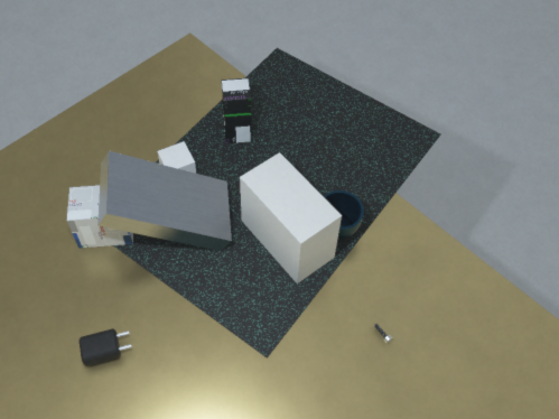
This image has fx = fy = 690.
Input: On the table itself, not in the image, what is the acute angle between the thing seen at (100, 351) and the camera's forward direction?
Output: 71°
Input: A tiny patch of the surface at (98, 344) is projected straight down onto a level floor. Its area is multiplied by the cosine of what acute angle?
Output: 0°
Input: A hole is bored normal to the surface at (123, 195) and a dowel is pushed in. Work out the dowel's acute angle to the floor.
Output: 59°
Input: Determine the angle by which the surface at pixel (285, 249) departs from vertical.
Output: 0°
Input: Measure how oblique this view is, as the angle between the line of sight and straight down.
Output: 33°
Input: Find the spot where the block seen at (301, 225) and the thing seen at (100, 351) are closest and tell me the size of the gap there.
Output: 225 millimetres
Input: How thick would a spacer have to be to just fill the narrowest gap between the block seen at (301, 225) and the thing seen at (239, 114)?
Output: 116 millimetres
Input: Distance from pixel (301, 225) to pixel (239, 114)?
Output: 245 millimetres
